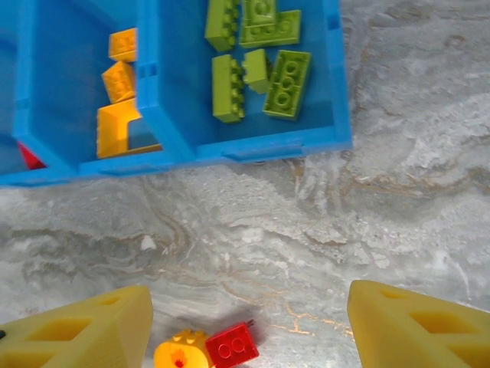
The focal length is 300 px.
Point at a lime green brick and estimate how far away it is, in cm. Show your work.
Pixel: (293, 64)
Edges: (271, 79), (305, 88)
Span in the image = √((305 − 271)² + (88 − 79)²) = 35 px
Physical span ≈ 3.6 cm
Distance = focal length × physical span ÷ span in the image = 300 × 3.6 ÷ 35 = 30.9 cm
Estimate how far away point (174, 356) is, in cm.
29.5
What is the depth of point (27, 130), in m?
0.286
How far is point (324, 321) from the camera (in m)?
0.279
